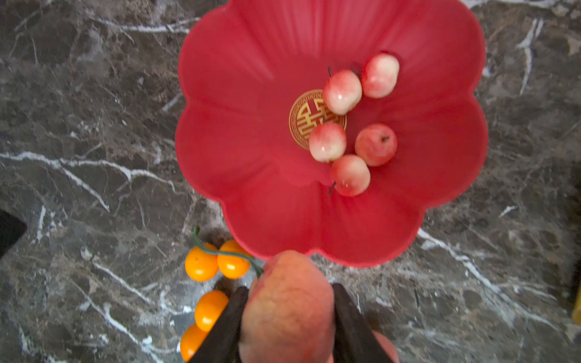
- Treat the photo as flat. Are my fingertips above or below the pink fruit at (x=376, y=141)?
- below
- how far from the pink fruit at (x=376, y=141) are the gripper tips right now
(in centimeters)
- 13.6 cm
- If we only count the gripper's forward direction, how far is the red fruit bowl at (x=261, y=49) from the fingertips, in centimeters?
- 17.7 cm
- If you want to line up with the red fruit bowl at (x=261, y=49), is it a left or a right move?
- left
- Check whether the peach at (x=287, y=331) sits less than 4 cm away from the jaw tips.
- yep
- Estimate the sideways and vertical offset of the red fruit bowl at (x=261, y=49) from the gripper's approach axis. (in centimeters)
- 3.1 cm to the left and 10.7 cm up
